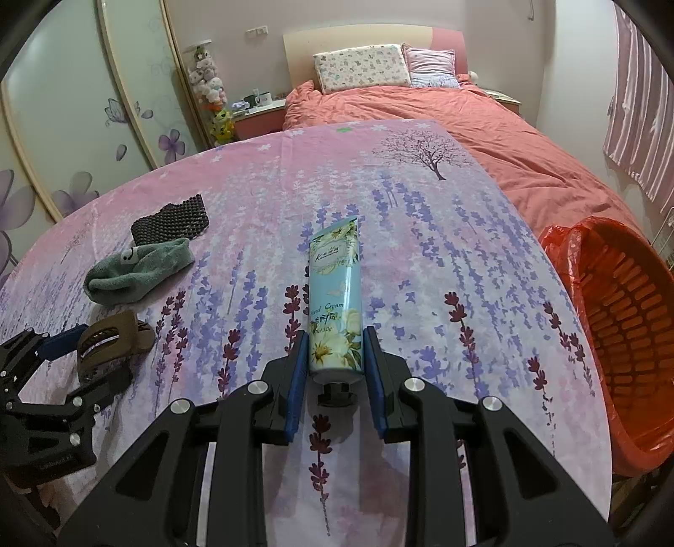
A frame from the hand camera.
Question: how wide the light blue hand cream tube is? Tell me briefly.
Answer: 0.024 m or so.

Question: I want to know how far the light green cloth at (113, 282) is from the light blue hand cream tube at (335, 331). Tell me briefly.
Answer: approx 0.184 m

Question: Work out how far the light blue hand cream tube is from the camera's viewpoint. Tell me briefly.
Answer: Roughly 0.110 m.

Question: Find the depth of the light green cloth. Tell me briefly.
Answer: Depth: 0.151 m.

